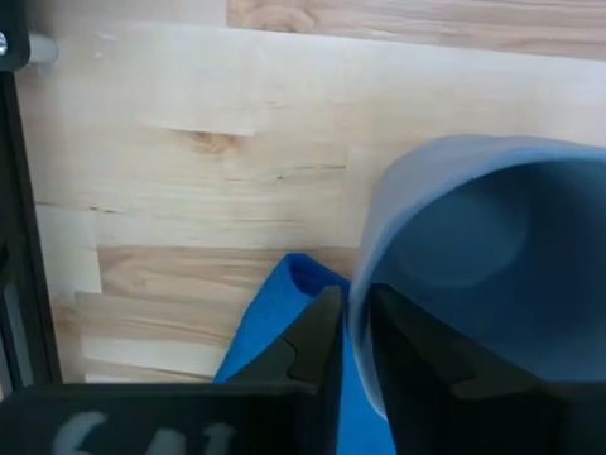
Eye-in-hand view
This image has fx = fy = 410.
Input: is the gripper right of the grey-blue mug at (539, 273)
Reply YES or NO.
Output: NO.
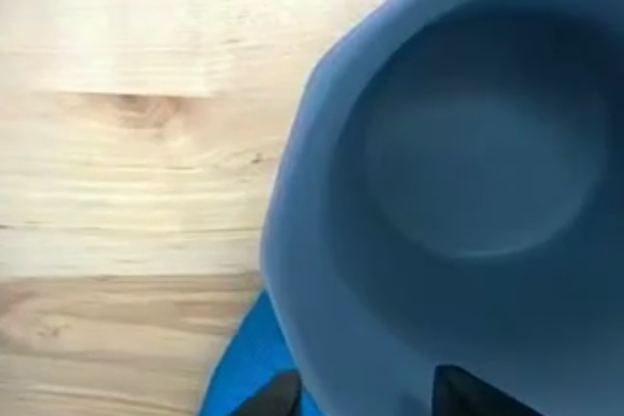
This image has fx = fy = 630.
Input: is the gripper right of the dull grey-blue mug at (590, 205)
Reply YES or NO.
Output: NO.
